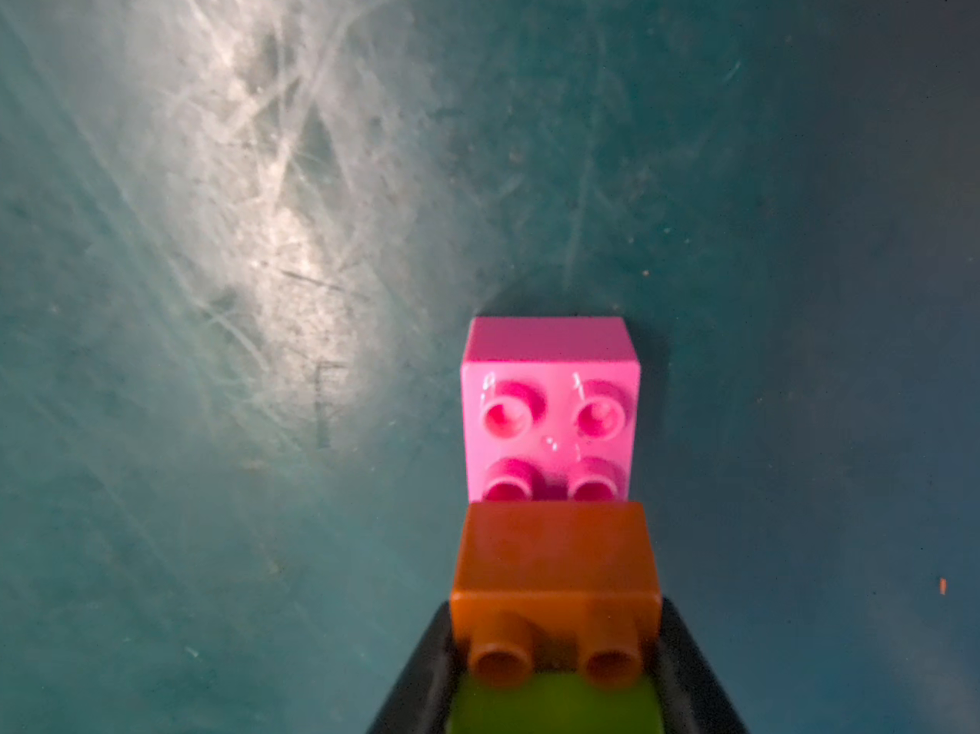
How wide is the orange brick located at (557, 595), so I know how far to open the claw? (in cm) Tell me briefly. About 3.1 cm across.
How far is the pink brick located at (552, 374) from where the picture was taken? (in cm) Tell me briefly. Estimated at 9.1 cm.
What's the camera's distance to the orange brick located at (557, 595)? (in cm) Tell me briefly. Somewhere near 7.6 cm.
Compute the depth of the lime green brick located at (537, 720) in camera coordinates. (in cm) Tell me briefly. It's roughly 7.3 cm from the lens.
